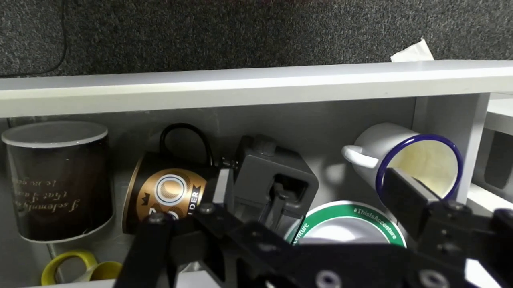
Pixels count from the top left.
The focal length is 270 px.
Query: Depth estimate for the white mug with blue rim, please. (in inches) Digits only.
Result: 11.8
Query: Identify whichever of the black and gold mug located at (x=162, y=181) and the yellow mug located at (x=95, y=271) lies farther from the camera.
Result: yellow mug
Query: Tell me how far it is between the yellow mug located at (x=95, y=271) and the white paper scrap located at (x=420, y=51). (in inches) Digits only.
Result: 46.4
